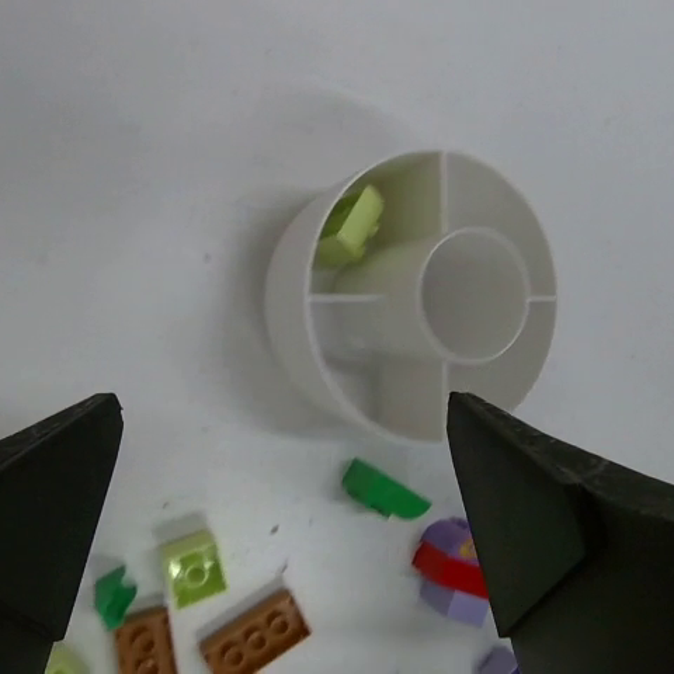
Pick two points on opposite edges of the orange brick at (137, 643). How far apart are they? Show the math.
Physical span ≈ 2.9 cm
Opposite edges: (117, 647), (170, 639)
Span in the image = √((170 - 117)² + (647 - 639)²) = 54 px
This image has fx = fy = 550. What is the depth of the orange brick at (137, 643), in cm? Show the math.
Distance = focal length × physical span / span in the image = 550 × 2.9 / 54 = 29.5 cm
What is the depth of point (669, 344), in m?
0.464
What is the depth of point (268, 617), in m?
0.339
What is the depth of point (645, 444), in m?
0.458
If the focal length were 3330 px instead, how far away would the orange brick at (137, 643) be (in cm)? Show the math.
Distance = focal length × physical span / span in the image = 3330 × 2.9 / 54 = 178.8 cm
